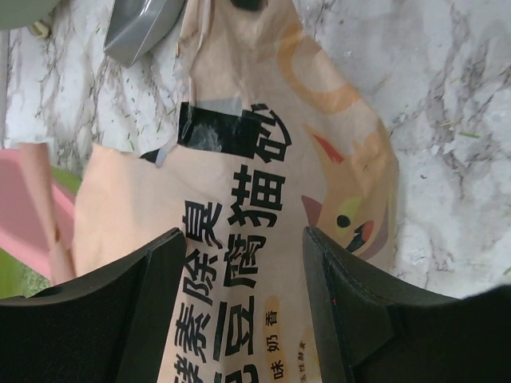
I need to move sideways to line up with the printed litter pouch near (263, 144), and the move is 10mm right.
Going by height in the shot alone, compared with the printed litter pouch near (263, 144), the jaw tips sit lower.
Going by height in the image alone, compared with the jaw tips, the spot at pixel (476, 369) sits lower.
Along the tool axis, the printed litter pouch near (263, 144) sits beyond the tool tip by 32mm.
